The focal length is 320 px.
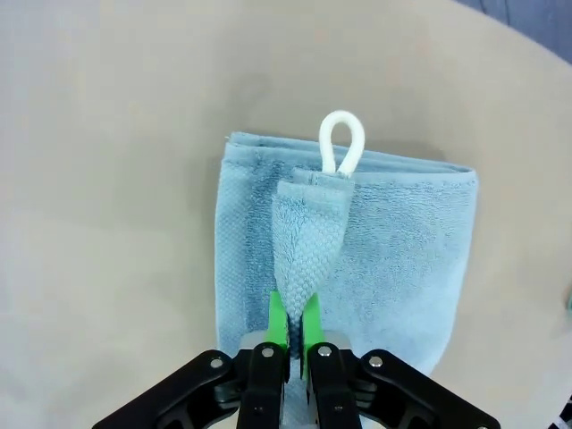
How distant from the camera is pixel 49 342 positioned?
19.6 cm

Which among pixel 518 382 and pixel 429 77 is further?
pixel 518 382

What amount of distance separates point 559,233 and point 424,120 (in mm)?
211

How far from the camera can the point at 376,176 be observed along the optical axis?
17.1 centimetres

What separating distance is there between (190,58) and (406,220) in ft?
0.515

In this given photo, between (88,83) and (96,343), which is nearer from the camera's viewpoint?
(88,83)

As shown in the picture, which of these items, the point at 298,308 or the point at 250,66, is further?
the point at 250,66

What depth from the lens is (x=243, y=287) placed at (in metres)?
0.179

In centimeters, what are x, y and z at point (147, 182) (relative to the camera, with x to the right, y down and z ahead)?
(-8.5, -2.2, 18.2)

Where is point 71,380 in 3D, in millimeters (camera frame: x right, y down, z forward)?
(-184, 137, 207)

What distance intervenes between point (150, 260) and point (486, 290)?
0.273 meters

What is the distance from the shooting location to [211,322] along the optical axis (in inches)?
8.31

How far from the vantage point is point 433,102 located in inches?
7.77

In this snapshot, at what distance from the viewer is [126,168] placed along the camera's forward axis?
0.583 feet

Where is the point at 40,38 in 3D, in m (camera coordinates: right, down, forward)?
(-0.164, -0.120, 0.144)

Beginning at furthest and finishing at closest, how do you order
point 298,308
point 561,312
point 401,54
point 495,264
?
point 561,312 > point 495,264 > point 401,54 > point 298,308

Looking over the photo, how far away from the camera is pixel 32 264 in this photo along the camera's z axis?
18.0 centimetres

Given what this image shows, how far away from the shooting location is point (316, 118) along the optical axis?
189 millimetres

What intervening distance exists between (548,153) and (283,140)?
9.69 inches

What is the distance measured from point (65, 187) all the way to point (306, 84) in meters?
0.165

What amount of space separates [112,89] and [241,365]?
0.554 ft

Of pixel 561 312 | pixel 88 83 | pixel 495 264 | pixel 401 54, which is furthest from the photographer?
pixel 561 312

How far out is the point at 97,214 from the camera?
0.181 meters
